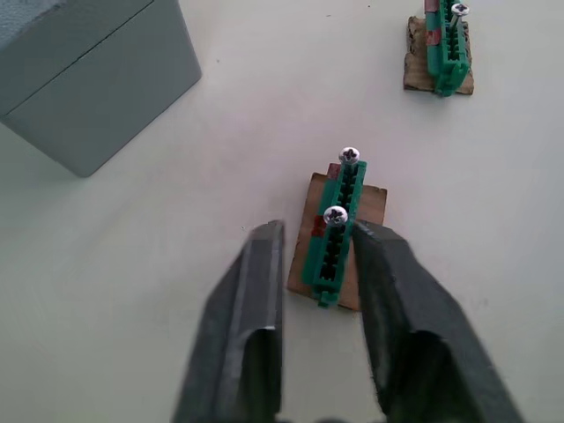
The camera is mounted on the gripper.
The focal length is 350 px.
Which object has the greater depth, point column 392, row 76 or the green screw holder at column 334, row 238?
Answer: Point column 392, row 76.
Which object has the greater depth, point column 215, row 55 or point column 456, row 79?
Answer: Point column 215, row 55.
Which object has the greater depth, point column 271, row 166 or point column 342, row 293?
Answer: Point column 271, row 166.
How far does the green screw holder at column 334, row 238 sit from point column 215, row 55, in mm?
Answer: 104 mm.
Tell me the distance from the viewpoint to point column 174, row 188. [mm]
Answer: 131 mm.
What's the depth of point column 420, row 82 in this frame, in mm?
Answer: 141 mm.
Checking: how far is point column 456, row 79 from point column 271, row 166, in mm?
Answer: 79 mm.
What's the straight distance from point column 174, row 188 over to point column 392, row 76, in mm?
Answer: 101 mm.
